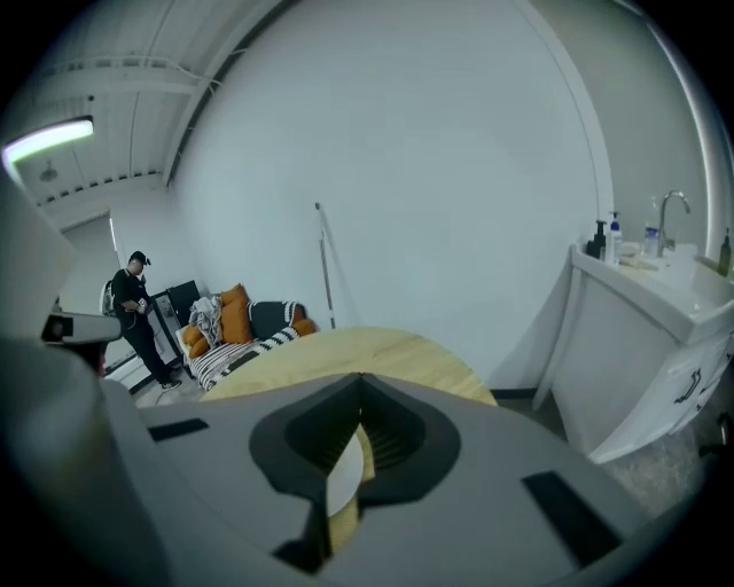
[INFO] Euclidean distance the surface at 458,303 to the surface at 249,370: 75.0 centimeters
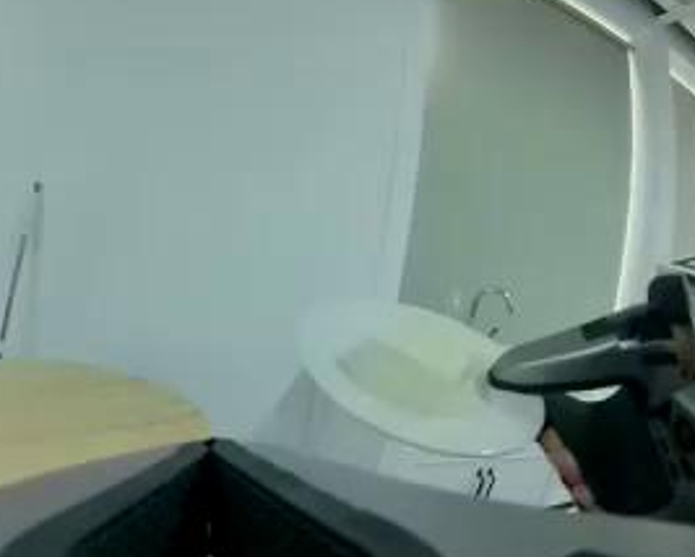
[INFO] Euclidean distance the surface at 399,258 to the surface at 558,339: 115.6 centimeters
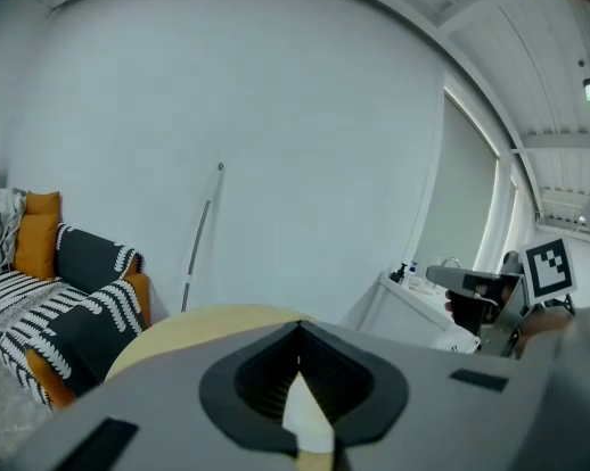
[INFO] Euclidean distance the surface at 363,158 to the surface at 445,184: 72.1 centimeters
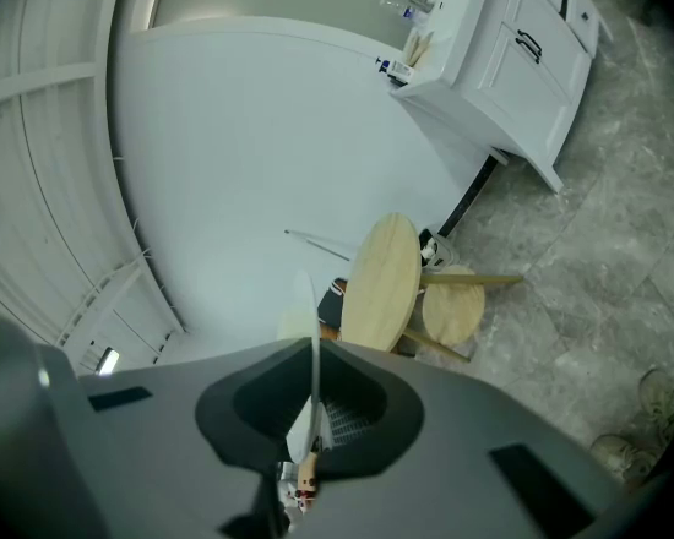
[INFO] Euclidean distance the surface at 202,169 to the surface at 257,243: 66.8 centimeters
